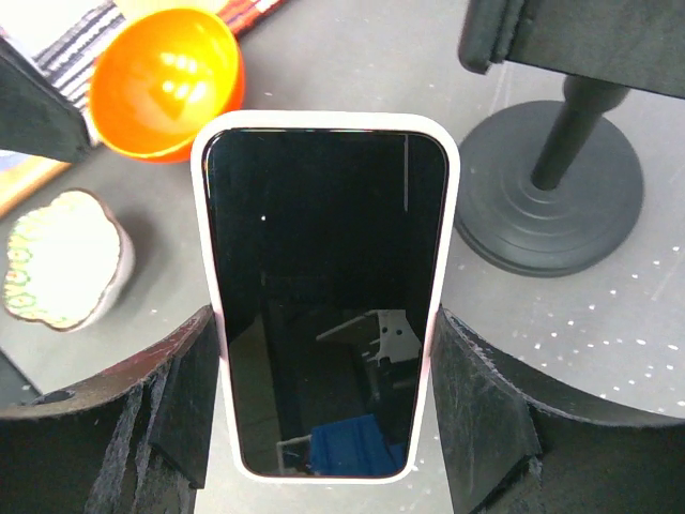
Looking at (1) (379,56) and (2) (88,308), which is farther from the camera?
(1) (379,56)

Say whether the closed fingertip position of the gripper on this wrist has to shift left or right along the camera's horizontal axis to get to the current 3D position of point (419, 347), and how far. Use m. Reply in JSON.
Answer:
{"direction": "right", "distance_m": 0.030}

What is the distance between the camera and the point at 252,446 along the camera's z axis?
16.6 centimetres

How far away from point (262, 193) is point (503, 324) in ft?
0.624

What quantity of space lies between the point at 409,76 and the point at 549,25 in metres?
0.219

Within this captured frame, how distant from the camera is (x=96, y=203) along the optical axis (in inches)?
11.39

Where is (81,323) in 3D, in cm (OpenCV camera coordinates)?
(-17.1, 4.2, 27.3)

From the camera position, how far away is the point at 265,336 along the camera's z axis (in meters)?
0.141

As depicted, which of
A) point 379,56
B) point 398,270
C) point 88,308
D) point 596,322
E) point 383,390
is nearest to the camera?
point 398,270

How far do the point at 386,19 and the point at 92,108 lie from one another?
0.722ft

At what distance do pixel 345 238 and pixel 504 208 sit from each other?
160mm

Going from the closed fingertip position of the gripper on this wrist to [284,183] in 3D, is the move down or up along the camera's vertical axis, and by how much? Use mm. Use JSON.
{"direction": "up", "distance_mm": 41}

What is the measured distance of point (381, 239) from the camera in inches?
4.94

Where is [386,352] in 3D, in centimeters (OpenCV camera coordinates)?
(1.5, 3.2, 14.5)

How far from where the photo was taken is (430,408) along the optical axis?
0.830 ft

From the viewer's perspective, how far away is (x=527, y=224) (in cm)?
24.6

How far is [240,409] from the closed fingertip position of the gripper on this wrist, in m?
0.050

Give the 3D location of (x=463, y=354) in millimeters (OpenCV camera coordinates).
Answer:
(32, 25, 110)

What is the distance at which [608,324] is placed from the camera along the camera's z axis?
24.1cm

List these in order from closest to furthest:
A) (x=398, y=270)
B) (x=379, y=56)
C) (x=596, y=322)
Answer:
(x=398, y=270), (x=596, y=322), (x=379, y=56)

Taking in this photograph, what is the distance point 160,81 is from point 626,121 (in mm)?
319

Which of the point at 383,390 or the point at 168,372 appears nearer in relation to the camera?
the point at 168,372

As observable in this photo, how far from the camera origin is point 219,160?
0.113 metres

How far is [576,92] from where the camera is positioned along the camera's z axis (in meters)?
0.155

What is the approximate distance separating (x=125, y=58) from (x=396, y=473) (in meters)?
0.316

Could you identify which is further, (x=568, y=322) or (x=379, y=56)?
(x=379, y=56)

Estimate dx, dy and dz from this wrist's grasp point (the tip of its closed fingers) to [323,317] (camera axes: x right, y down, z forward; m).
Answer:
(-0.002, -0.001, -0.011)
